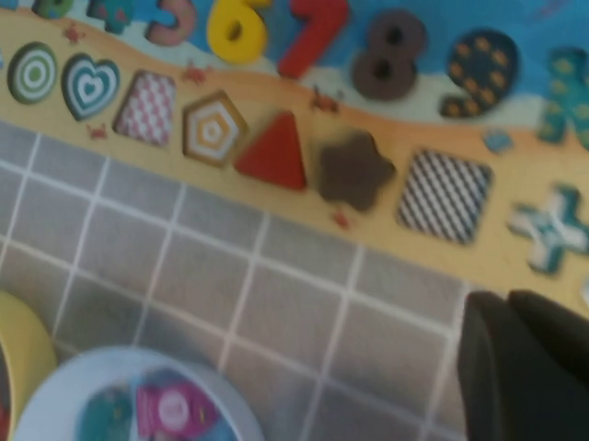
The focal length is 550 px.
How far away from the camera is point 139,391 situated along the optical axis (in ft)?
0.876

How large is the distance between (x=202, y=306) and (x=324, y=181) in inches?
3.43

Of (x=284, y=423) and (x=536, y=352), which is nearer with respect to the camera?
(x=536, y=352)

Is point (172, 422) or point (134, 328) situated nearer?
point (172, 422)

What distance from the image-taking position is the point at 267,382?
0.264 m

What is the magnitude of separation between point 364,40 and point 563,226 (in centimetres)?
11.8

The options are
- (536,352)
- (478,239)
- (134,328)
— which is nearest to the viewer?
(536,352)

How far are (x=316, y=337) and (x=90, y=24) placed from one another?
0.699ft

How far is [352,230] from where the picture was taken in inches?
10.06

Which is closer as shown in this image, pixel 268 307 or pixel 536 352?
pixel 536 352

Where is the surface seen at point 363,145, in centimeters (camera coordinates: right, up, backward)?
(3.4, 3.7, -25.2)

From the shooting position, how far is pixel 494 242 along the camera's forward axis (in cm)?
23.6

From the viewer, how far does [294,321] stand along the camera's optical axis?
10.32 inches

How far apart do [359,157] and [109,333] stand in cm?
15.8

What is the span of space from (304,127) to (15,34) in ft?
0.633

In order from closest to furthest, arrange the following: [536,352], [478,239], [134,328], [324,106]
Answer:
[536,352] → [478,239] → [324,106] → [134,328]

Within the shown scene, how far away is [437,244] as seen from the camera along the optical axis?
243 mm

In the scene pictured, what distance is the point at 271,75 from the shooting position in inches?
10.73

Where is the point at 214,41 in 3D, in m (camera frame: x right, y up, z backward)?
(-0.036, 0.092, -0.278)

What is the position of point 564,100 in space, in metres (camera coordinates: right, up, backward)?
(0.114, 0.052, -0.231)

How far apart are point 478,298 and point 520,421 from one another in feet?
0.157

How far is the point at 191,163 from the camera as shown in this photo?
286mm

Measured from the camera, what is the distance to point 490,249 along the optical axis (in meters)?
0.237
